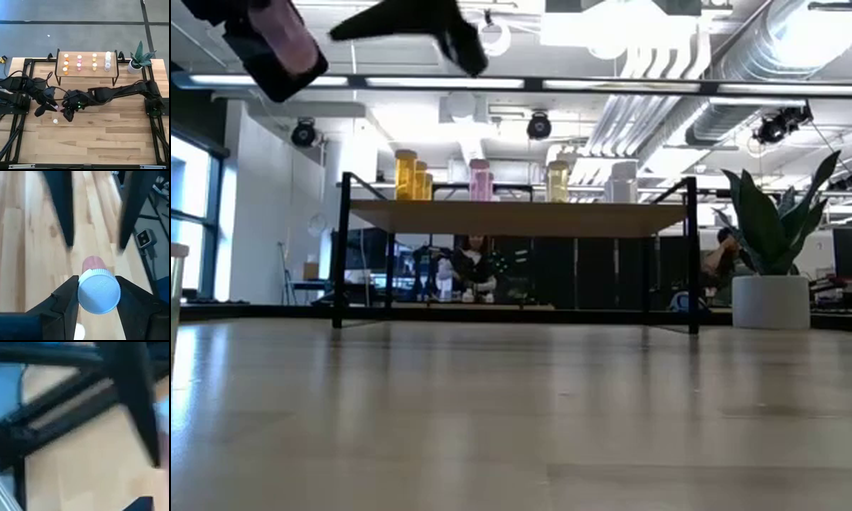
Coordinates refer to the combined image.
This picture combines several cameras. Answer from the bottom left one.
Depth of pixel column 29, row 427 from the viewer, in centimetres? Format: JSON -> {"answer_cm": 52.9}
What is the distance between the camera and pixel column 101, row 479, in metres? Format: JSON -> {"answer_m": 0.432}
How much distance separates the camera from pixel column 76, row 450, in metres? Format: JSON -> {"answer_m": 0.480}
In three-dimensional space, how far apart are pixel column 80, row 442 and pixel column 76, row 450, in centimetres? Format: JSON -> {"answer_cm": 1.1}
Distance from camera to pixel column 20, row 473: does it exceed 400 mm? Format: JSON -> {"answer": true}
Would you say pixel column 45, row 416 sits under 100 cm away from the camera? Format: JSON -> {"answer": true}
